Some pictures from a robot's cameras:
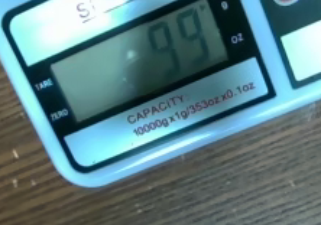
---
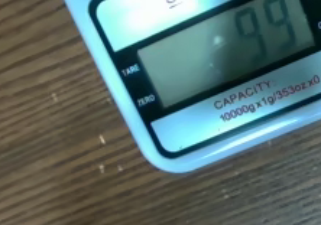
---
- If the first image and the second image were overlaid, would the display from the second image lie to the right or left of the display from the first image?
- right
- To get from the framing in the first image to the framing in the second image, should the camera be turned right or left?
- left
